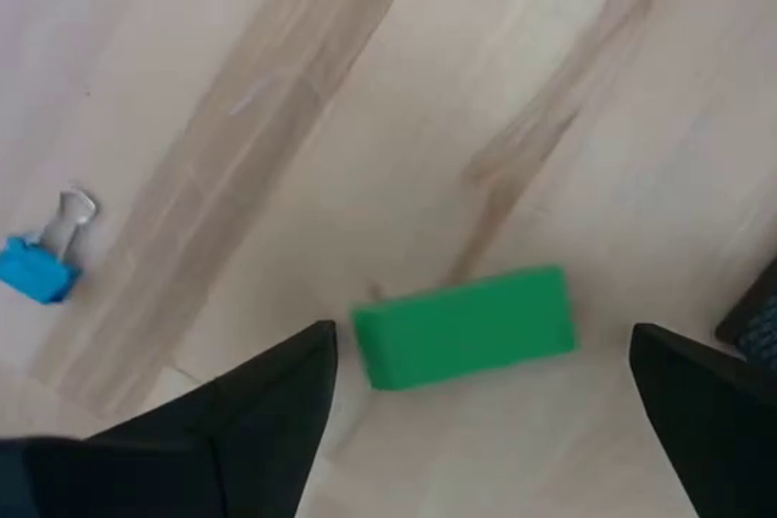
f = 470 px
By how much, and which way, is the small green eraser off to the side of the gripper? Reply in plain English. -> Roughly 0.9 cm left.
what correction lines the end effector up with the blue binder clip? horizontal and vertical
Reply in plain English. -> Go 10.2 cm left and 1.8 cm up.
